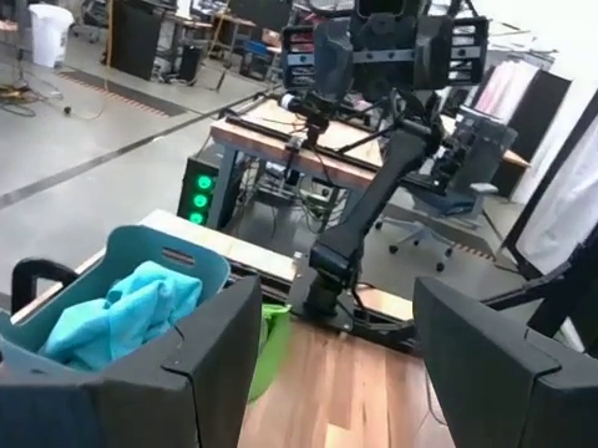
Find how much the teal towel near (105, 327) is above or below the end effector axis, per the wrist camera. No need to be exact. Down: 22 centimetres.
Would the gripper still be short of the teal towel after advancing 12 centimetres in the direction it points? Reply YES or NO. YES.
